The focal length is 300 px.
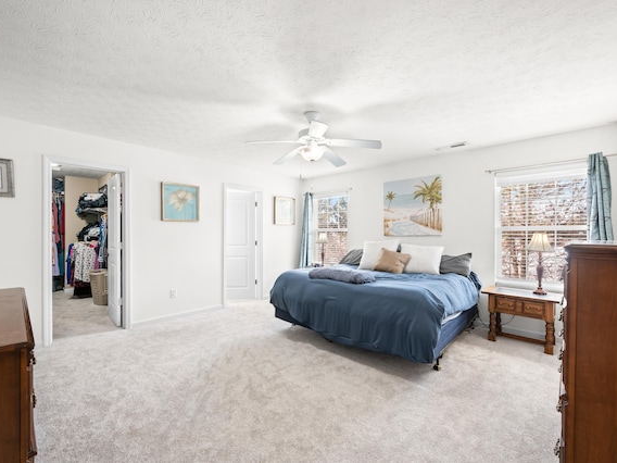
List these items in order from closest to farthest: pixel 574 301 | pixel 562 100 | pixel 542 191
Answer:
pixel 574 301, pixel 562 100, pixel 542 191

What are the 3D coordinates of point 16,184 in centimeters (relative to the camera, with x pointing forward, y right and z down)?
(294, -299, -48)

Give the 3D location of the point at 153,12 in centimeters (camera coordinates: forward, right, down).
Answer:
(152, -81, -114)

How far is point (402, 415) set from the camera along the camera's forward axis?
80.0 inches

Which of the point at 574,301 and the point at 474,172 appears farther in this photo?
the point at 474,172

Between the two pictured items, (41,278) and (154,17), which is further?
(41,278)

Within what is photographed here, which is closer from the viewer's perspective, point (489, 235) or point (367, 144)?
point (367, 144)

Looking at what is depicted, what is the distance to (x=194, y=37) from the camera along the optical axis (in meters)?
1.72

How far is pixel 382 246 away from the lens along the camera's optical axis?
177 inches

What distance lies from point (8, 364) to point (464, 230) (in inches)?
178

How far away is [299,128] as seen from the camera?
10.6 feet

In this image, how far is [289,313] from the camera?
11.7 ft

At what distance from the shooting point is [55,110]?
271 centimetres

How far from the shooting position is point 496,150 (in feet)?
12.8

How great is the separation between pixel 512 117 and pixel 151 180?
4304 mm

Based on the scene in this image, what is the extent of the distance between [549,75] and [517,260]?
2419 mm

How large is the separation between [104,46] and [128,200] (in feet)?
7.82

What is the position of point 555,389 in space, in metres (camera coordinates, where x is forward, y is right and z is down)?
(2.42, 1.96, 1.25)

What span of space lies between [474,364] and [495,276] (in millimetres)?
1573

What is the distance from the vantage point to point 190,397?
7.23 ft

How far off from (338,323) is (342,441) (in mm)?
1312

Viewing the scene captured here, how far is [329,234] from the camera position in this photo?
19.3 ft

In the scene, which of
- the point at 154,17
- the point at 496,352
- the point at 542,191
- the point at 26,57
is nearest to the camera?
the point at 154,17
